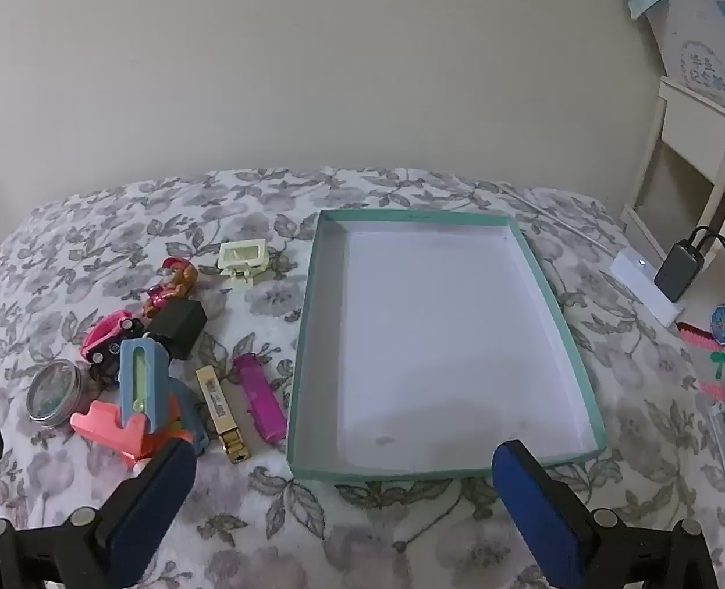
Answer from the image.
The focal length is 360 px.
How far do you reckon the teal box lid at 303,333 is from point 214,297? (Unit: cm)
About 12.1 centimetres.

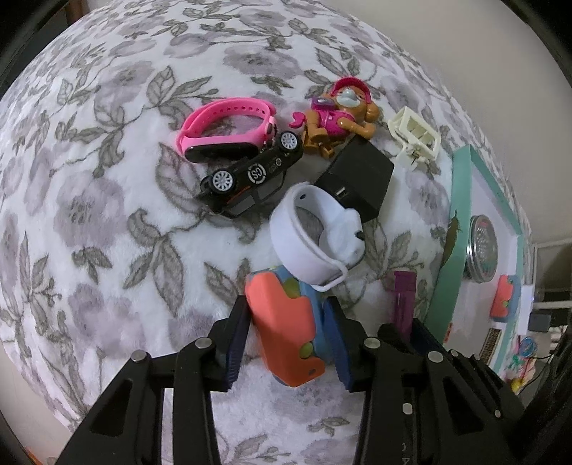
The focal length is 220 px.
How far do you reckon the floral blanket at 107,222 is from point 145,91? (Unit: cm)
About 11.5 centimetres.

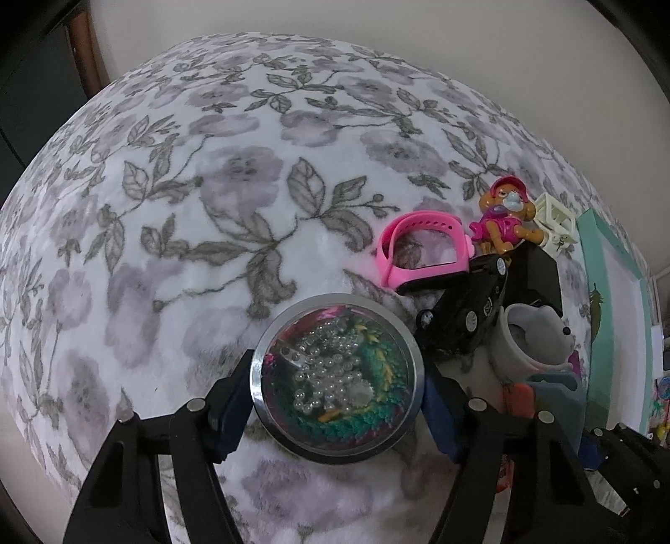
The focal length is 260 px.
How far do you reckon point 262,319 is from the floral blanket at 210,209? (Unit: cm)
About 8.2 centimetres.

